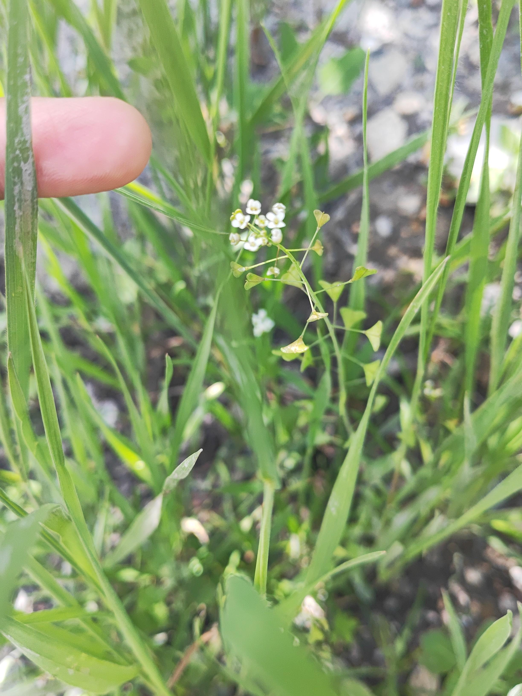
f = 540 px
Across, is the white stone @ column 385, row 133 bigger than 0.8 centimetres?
Yes.
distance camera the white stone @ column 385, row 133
24.9 centimetres.
